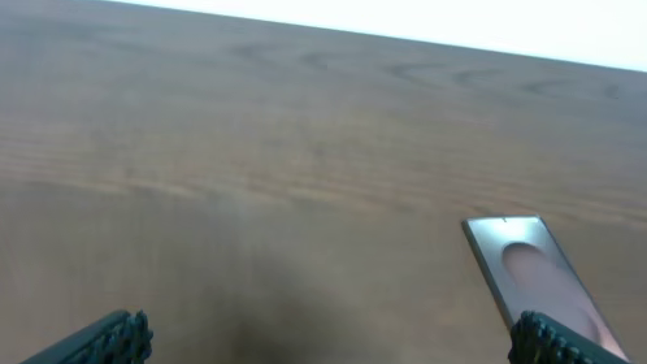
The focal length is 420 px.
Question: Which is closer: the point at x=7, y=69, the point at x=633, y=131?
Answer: the point at x=7, y=69

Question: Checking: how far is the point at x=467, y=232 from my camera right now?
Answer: 0.360 m

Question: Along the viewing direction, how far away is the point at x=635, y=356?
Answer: 0.301 m

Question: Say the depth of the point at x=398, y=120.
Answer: 0.469 m

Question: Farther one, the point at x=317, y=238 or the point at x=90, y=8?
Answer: the point at x=90, y=8

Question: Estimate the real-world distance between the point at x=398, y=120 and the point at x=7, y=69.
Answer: 0.405 m

